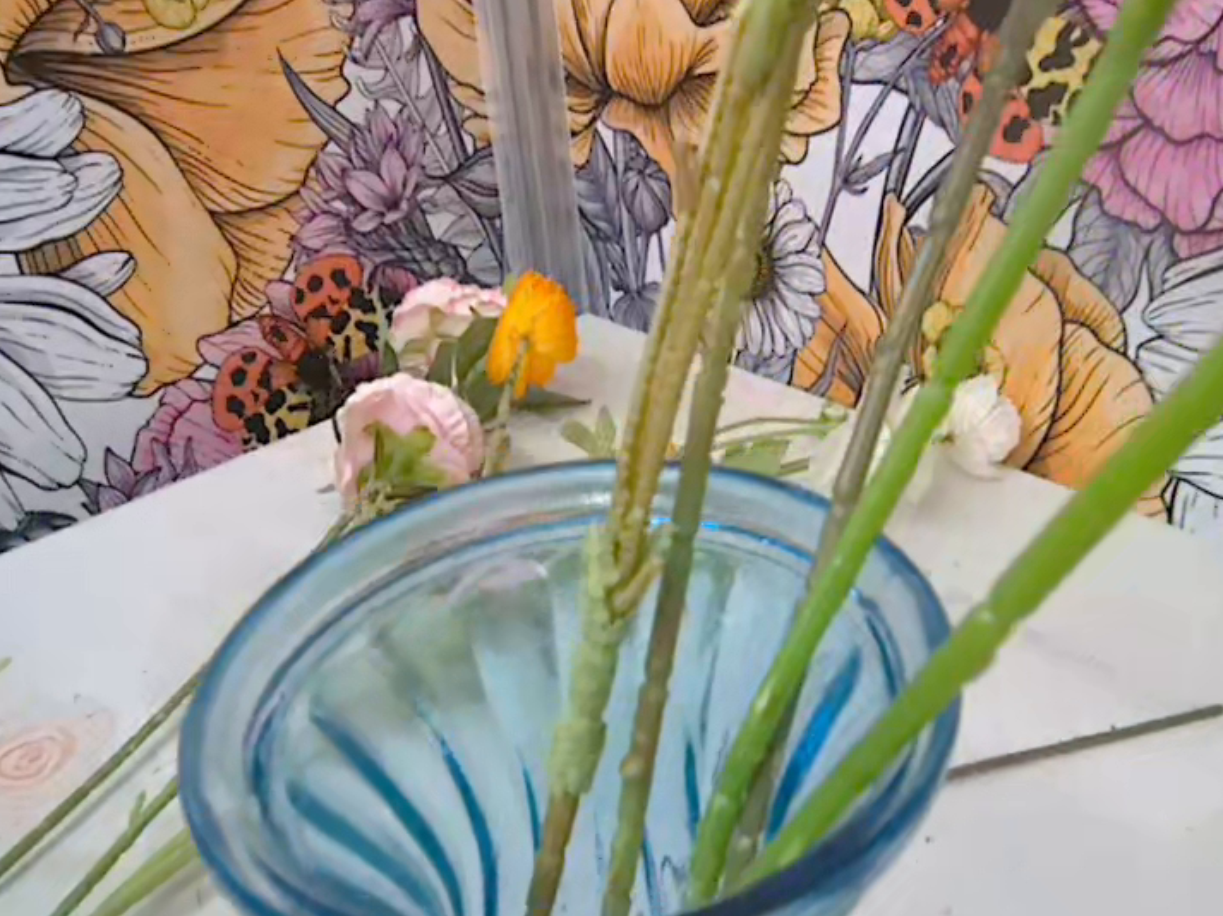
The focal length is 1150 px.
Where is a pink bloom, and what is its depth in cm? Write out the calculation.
Position in the image: (393, 407)
Edges: (338, 440), (480, 424)
Apparent size = sqrt((480 - 338)^2 + (440 - 424)^2) = 143 px
Physical size: about 7.1 cm
Distance = focal length * physical size / apparent size = 1150 * 7.1 / 143 = 57.1 cm
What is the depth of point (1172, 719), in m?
0.472
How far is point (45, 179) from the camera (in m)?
0.634
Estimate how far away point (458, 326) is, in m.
0.692
